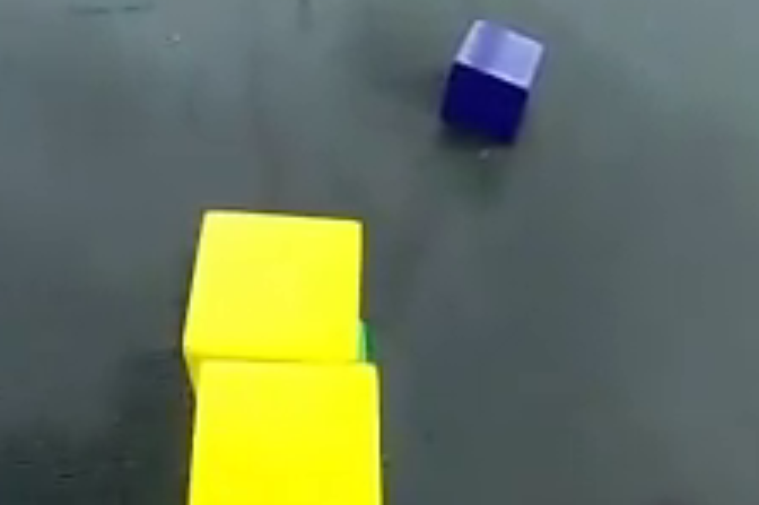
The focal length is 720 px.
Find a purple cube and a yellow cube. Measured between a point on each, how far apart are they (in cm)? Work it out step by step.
Purple cube: pixel (493, 76), depth: about 24.4 cm
Yellow cube: pixel (289, 435), depth: about 11.4 cm
Difference across the image: about 12.5 cm
Depth difference = 24.4 - 11.4 = 13.0 cm
Distance = sqrt(difference across the image^2 + depth difference^2) = sqrt(12.5^2 + 13.0^2) = 18.0 cm
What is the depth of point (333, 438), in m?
0.114
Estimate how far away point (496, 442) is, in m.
0.206
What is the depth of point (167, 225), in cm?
24.5
